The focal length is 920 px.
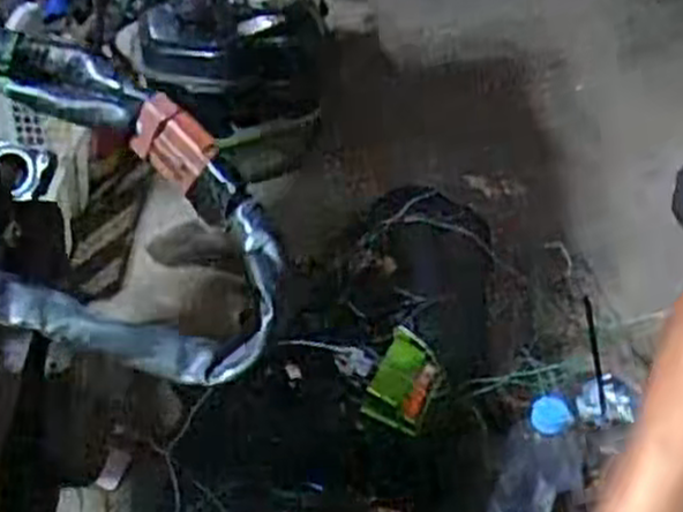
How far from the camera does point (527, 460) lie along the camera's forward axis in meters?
0.990

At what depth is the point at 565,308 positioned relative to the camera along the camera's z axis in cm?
126.2

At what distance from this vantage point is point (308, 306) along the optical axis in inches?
44.01

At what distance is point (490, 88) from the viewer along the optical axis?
1589mm

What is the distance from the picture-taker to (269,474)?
0.932m

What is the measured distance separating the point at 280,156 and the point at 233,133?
83 millimetres

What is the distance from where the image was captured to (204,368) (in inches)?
14.91

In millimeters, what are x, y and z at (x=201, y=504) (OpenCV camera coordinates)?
(-135, 239, 878)

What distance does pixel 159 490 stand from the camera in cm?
86.6

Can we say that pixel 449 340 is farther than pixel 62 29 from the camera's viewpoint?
No

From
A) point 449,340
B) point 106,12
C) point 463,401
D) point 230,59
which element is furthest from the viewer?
point 106,12

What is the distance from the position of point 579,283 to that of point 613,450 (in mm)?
373

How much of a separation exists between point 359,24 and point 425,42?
0.770 ft

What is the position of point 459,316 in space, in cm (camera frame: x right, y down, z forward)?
(15.4, 7.9, 119.9)

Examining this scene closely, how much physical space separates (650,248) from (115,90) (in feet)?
3.779

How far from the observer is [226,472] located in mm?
904

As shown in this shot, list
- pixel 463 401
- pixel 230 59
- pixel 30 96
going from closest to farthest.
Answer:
pixel 30 96
pixel 463 401
pixel 230 59

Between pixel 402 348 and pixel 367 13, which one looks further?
pixel 367 13

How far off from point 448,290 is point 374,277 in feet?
0.331

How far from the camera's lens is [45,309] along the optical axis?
0.369m

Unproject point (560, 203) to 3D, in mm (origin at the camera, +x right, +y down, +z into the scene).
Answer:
(328, -79, 1384)

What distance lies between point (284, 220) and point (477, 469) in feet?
2.164

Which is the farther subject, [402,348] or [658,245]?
[658,245]
